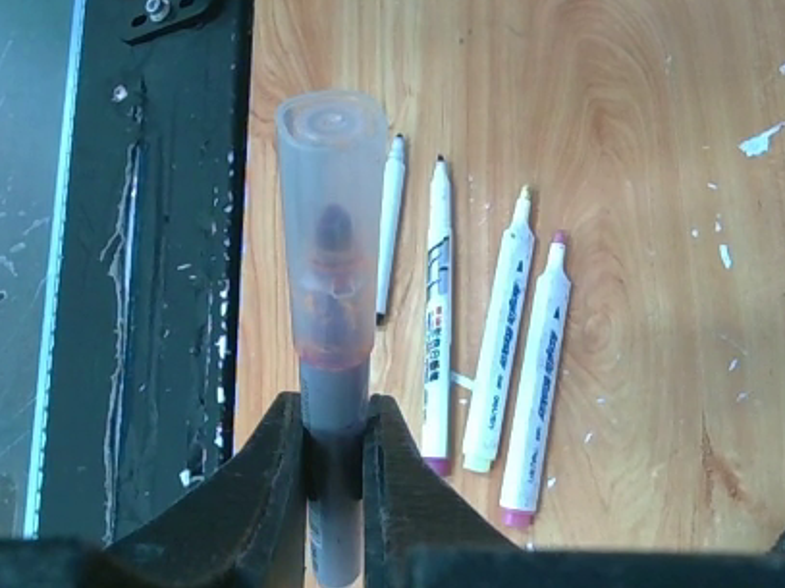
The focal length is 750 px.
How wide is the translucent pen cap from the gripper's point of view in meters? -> Just about 0.011 m.
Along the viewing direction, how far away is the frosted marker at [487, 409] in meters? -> I'd estimate 0.280 m.
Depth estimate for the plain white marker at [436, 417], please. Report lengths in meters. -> The plain white marker at [436, 417] sits about 0.288 m away.
